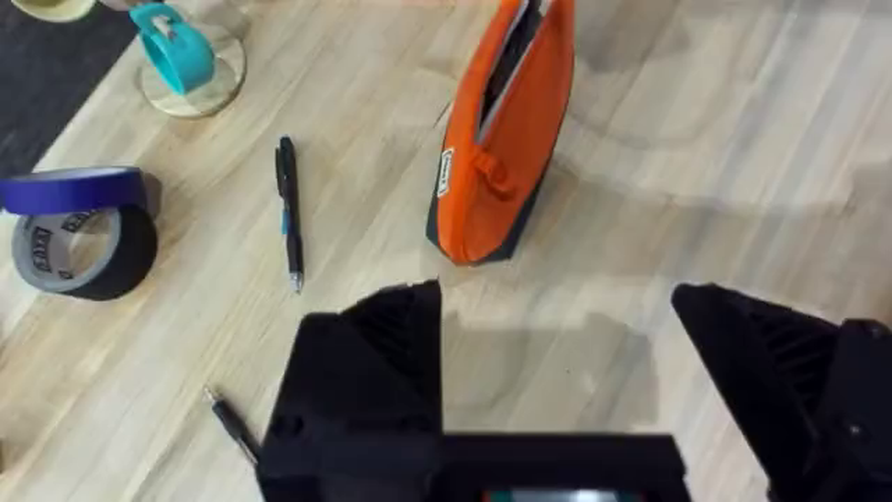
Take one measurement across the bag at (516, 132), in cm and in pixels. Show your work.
True size ≈ 8.5 cm
Opposite edges: (451, 111), (554, 145)
Size in pixels = √((554 − 451)² + (145 − 111)²) = 108 px
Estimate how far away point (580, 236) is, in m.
0.426
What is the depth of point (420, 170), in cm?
45.1
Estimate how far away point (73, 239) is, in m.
0.456
